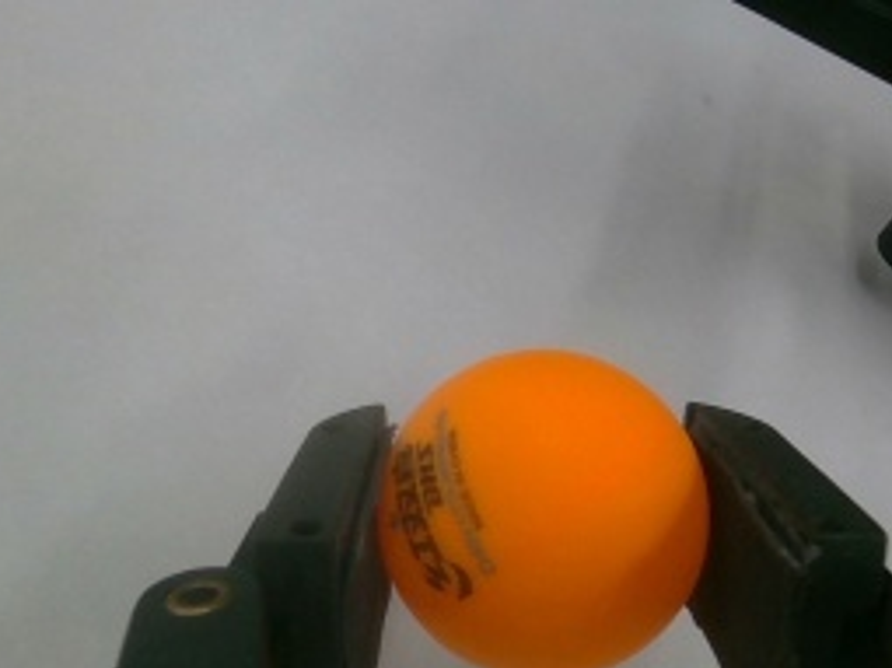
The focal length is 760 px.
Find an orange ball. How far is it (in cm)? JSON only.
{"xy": [543, 512], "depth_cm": 6.9}
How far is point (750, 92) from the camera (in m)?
0.289
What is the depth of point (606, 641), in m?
0.073
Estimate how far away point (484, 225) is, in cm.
20.8
